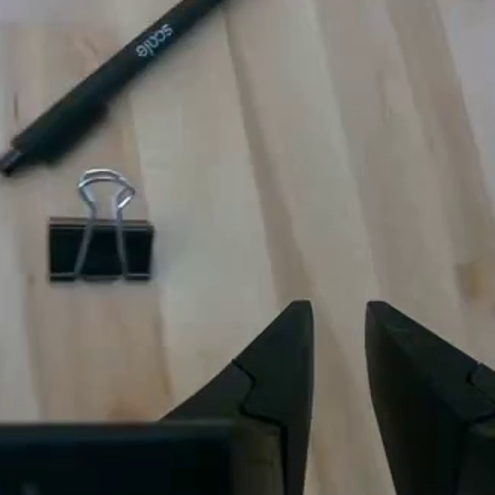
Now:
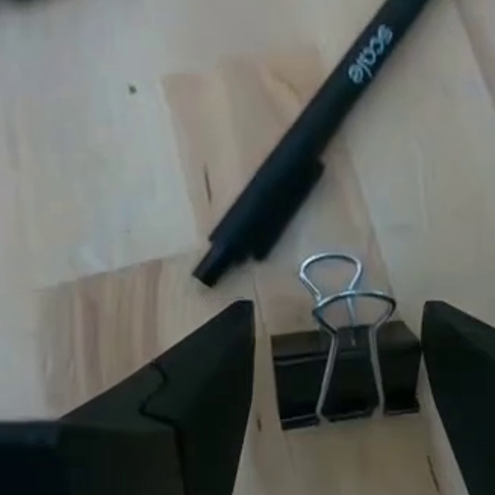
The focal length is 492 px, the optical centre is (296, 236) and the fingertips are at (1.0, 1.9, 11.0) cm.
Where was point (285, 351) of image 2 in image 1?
[57, 223]
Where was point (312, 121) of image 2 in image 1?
[104, 77]
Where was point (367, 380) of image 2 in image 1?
[115, 251]
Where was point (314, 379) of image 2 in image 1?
[77, 246]
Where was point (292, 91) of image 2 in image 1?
[95, 54]
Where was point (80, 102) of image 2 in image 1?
out of view
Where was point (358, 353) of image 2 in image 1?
[110, 228]
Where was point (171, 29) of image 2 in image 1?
out of view
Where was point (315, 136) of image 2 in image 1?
[105, 88]
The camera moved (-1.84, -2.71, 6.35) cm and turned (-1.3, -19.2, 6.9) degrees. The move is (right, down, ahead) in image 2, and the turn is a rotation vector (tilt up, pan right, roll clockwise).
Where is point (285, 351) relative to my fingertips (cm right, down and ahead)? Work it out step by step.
Match in image 1: (57, 223)
Lens distortion: small
With the camera's turn undone = (57, 223) rotated by (1.3, 19.2, -6.9) degrees = (237, 230)
Shift in y = 230 − 351 = -121 px
Pixels from centre = 230 − 236 = -6 px
Depth = (focal length × move down − pixels from centre × move ahead) ÷ shift = (492 × (-2.71) − (-6) × 6.35) ÷ (-121) = (-1333.32 − (-38.1)) ÷ (-121) = -1295.22 ÷ (-121) = 10.7 cm
Right of the camera = (x − centre x) × depth ÷ focal length = (285 − 296) × 10.7 ÷ 492 = -0.2 cm
Down from the camera = (y − centre y) × depth ÷ focal length = (351 − 236) × 10.7 ÷ 492 = 2.5 cm
Offset = (right, down, depth) − fingertips = (-0.2, 2.5, 10.7) − (1.0, 1.9, 11.0) = (-1.2, 0.6, -0.3) cm
Would closing now pinch that exact spot? yes
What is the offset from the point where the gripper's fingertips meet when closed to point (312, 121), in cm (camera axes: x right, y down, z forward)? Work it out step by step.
Match in image 1: (104, 77)
Lens distortion: small
With the camera's turn undone = (104, 77) rotated by (1.3, 19.2, -6.9) degrees = (260, 90)
Shift in x = 260 − 312 = -52 px
Pixels from centre = 260 − 296 = -36 px
Depth = (focal length × move right − pixels from centre × move ahead) ÷ shift = (492 × (-1.84) − (-36) × 6.35) ÷ (-52) = (-905.28 − (-228.6)) ÷ (-52) = -676.68 ÷ (-52) = 13.0 cm
Right of the camera = (x − centre x) × depth ÷ focal length = (312 − 296) × 13.0 ÷ 492 = 0.4 cm
Down from the camera = (y − centre y) × depth ÷ focal length = (121 − 236) × 13.0 ÷ 492 = -3.0 cm
Offset = (right, down, depth) − fingertips = (0.4, -3.0, 13.0) − (1.0, 1.9, 11.0) = (-0.6, -4.9, 2.0) cm
Would closing now pinch that exact spot? no
